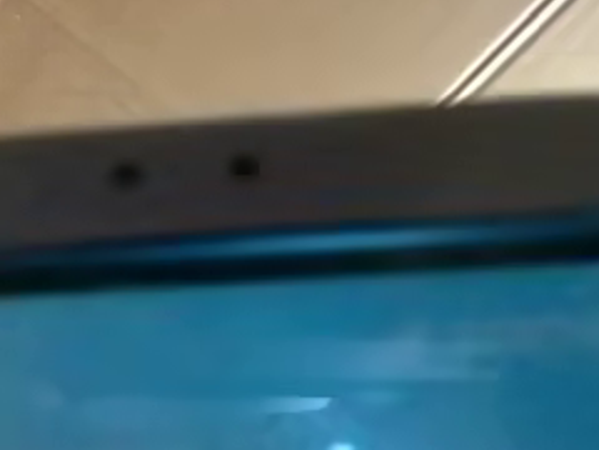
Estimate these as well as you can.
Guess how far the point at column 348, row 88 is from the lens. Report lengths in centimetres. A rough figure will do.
Looks like 89 cm.
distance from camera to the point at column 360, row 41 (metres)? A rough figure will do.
Estimated at 0.87 m.
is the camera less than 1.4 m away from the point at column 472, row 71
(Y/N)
Y
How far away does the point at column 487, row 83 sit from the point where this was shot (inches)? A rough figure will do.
That's 35 in.
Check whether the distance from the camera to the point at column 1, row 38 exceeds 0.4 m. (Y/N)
Y
